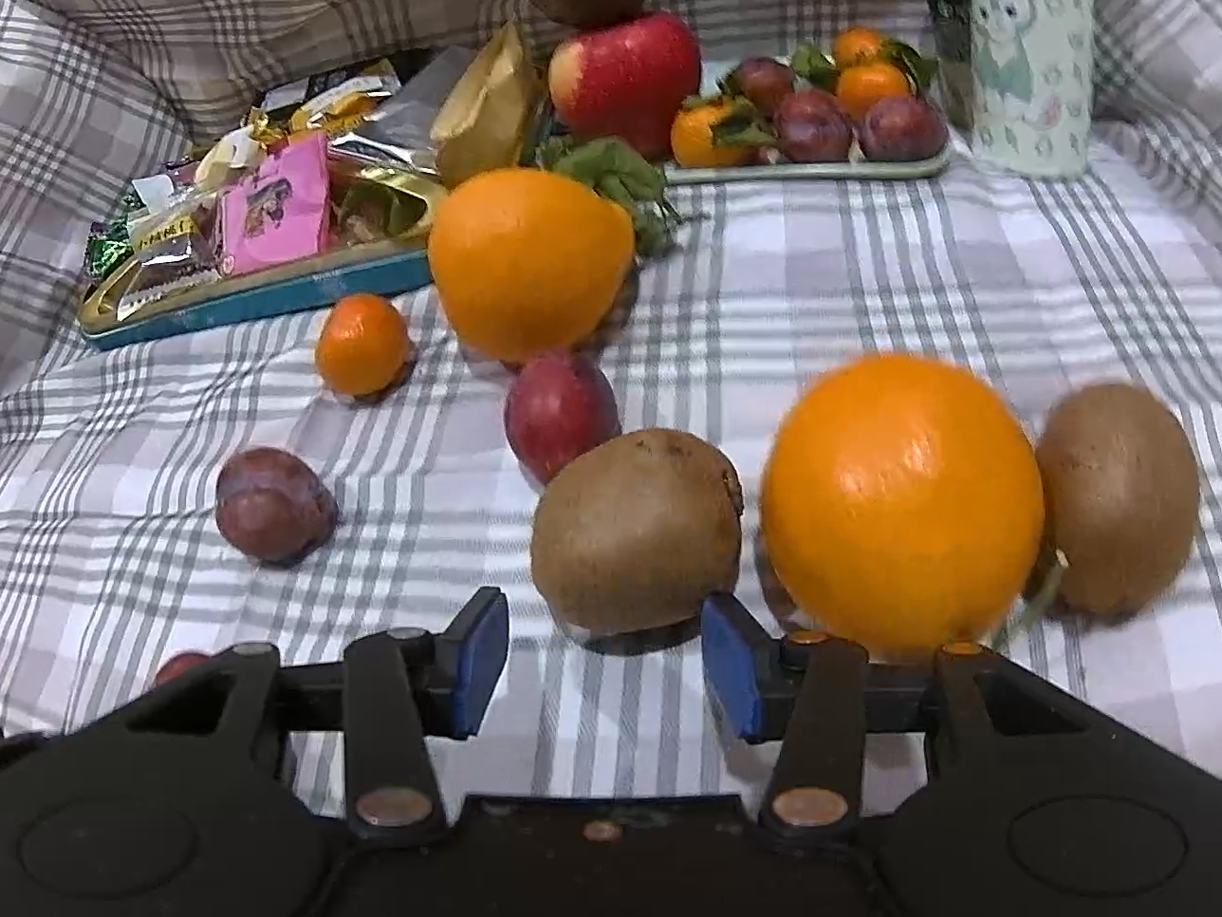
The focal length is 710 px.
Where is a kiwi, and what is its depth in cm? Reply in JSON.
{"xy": [636, 532], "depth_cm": 15.4}
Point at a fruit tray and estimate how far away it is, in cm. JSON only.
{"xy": [809, 171], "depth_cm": 29.1}
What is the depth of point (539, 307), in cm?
23.3
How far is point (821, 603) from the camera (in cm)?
15.1
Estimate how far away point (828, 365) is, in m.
0.233
